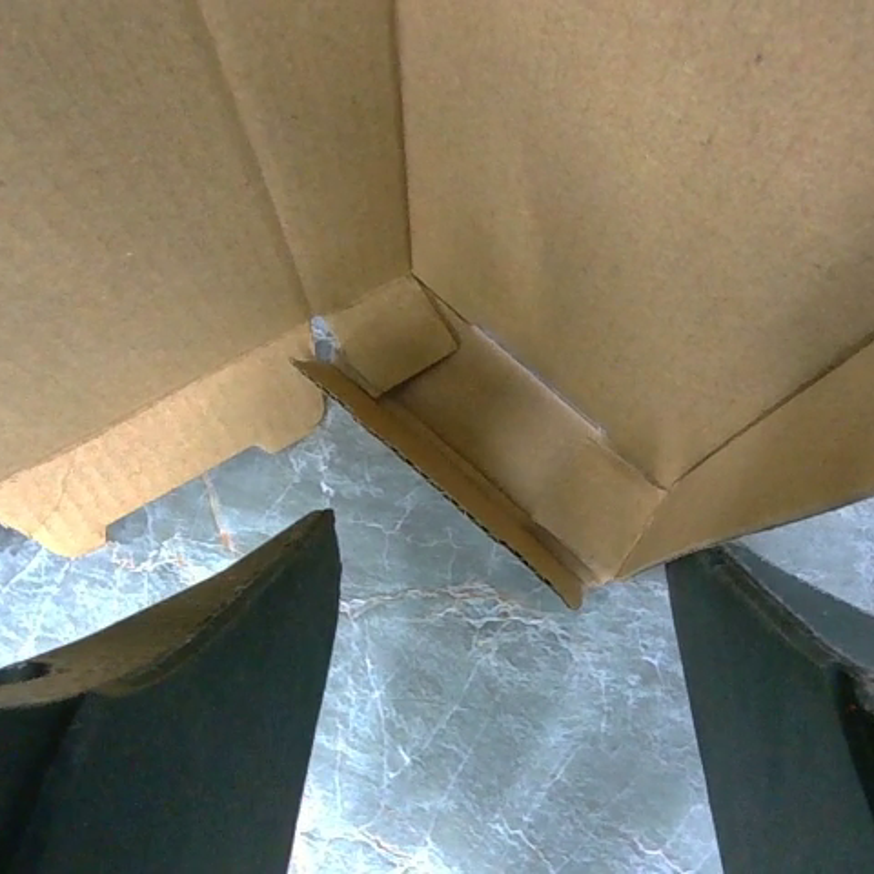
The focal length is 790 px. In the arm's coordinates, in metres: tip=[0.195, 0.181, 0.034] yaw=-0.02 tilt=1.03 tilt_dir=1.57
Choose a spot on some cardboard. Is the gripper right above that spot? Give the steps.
Cardboard: at (741, 263)
Spot straight below the gripper: (504, 530)
Offset right in the picture ≈ 0.032 m
Offset up in the picture ≈ 0.032 m
Picture right, in the arm's axes = (cos(yaw), sin(yaw)) = (cos(-0.02), sin(-0.02)) = (1.000, -0.020)
Picture up, in the arm's axes = (-sin(yaw), cos(yaw)) = (0.020, 1.000)
Move = offset right × picture right + offset up × picture up = 0.032 × (1.000, -0.020) + 0.032 × (0.020, 1.000) = (0.033, 0.031) m
New position = tip + move = (0.195, 0.181) + (0.033, 0.031) = (0.228, 0.212) m
Distance to move = √(0.033² + 0.031²) = 0.045 m
Lined up (within 0.02 m)? 0.045 ≥ 0.02, so no
